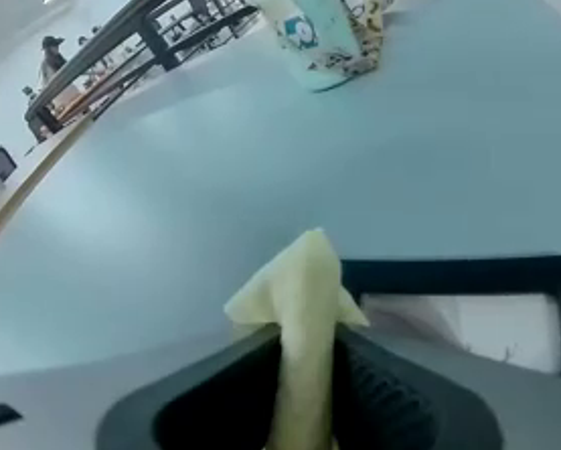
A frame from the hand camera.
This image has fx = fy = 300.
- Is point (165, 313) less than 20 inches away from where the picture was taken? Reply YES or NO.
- YES
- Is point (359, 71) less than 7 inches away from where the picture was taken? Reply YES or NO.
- NO
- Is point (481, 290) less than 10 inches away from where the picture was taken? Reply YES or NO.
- YES
